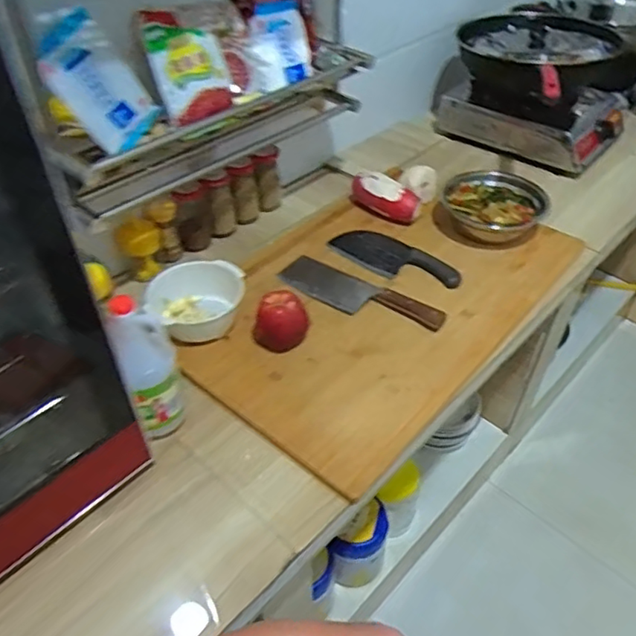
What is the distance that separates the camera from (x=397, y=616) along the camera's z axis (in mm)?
1178

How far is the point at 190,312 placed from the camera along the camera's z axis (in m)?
0.913

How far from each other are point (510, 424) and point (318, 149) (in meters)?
0.796

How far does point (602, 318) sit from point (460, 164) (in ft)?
2.556

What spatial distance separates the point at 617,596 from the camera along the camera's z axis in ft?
4.342

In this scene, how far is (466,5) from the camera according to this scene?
155.4 centimetres

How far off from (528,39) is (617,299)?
892mm

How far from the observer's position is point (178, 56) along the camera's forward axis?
2.711ft

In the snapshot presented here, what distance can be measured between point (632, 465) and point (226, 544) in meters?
1.330

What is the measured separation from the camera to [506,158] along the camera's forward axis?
1306mm

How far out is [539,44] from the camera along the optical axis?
4.102 ft

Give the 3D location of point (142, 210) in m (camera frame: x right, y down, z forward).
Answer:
(-0.280, -0.172, 0.933)

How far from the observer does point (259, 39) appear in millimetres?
917

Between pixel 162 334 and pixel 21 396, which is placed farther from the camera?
pixel 21 396

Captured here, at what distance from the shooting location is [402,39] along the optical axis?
5.088 ft

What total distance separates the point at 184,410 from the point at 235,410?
0.069m

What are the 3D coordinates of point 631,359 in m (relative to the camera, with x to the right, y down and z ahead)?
(0.940, 0.125, 1.727)

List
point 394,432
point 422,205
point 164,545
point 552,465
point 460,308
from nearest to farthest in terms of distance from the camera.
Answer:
point 164,545, point 394,432, point 460,308, point 422,205, point 552,465

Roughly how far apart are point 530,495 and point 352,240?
870 mm

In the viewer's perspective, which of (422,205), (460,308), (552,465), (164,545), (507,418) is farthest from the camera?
(552,465)

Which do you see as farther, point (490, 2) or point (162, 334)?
point (490, 2)

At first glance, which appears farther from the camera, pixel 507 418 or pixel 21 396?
pixel 507 418

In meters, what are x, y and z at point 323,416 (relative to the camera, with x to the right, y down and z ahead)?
(0.008, 0.132, 0.780)
